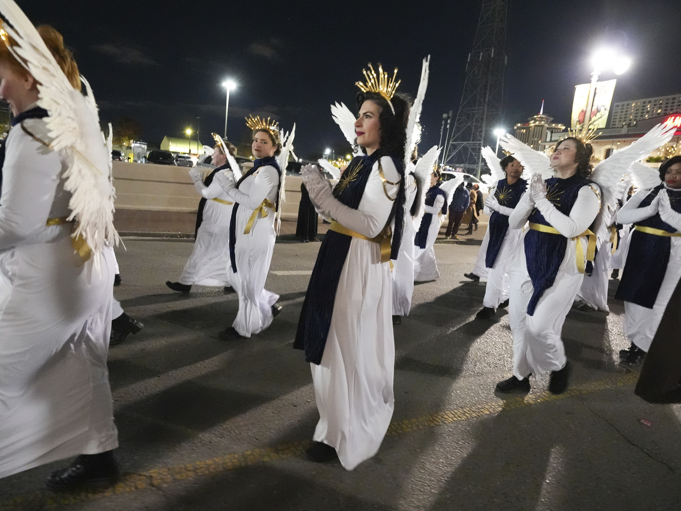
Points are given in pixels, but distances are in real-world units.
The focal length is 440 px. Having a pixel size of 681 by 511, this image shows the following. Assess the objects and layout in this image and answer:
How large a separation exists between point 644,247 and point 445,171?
1705 centimetres

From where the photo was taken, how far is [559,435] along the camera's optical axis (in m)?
3.03

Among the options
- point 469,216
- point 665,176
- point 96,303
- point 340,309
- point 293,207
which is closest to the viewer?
point 96,303

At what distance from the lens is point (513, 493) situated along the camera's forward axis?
239cm

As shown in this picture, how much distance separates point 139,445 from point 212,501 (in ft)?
2.11

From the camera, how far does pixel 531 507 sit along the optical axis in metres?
2.30

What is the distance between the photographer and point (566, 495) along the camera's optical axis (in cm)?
243

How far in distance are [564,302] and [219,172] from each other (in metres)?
3.27

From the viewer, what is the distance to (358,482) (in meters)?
2.33

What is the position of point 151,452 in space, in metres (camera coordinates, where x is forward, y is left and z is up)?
(2.39, 1.03, -1.07)

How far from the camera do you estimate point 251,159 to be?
59.6 ft

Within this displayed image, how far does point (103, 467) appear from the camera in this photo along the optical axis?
82.9 inches

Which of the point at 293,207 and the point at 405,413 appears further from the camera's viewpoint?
the point at 293,207

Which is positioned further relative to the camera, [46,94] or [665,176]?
[665,176]

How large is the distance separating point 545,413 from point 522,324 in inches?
25.9

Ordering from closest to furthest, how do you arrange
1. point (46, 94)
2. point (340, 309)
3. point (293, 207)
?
point (46, 94), point (340, 309), point (293, 207)

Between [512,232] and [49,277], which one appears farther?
[512,232]

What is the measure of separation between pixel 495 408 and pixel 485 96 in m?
47.1

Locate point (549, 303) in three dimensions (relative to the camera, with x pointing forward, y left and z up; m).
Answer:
(3.37, -1.57, -0.36)

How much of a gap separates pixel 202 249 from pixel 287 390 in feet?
8.50

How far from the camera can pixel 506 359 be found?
14.3 ft

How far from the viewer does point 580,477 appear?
2.59 metres

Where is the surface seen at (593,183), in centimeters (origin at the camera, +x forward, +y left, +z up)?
(335, -190, 54)
